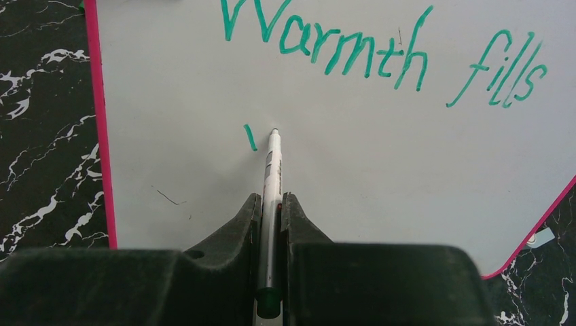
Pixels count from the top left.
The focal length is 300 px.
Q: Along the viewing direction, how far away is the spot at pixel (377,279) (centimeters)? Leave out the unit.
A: 3.2
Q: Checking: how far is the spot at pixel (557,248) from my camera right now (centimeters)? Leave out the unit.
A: 42.7
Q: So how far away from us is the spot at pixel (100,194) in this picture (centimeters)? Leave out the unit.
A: 29.1
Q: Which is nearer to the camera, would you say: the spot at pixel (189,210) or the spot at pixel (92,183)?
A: spot at pixel (189,210)
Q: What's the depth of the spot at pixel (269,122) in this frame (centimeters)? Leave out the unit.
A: 20.6
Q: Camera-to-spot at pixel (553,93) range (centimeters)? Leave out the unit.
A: 23.1
